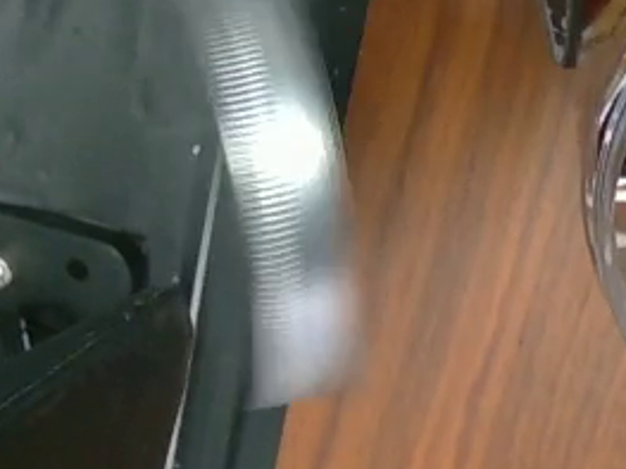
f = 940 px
the spot at (496,360) depth (from camera) (cm)	25.2
the spot at (424,279) camera range (cm)	24.9
depth of the spot at (451,213) (cm)	23.9
